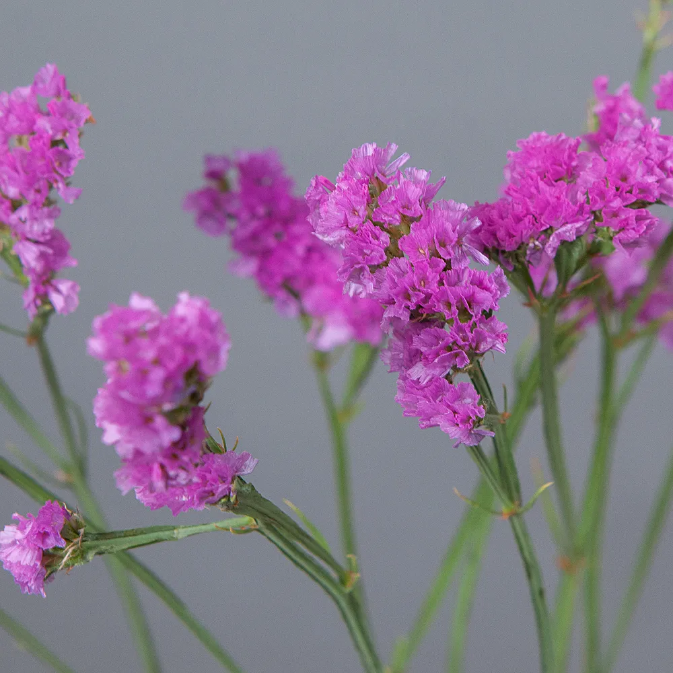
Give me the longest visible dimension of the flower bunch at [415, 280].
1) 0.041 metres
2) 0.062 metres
1
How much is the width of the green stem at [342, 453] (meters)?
0.003 metres
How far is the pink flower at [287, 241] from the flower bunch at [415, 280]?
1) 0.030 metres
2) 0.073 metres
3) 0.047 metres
2
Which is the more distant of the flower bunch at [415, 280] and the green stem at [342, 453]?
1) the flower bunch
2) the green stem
2
